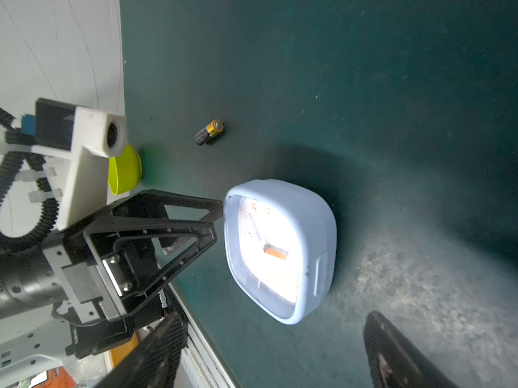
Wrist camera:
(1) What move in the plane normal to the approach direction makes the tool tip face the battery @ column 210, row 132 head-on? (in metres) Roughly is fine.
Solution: 0.07 metres left, then 0.04 metres up.
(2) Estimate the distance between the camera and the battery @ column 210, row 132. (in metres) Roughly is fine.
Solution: About 0.26 metres.
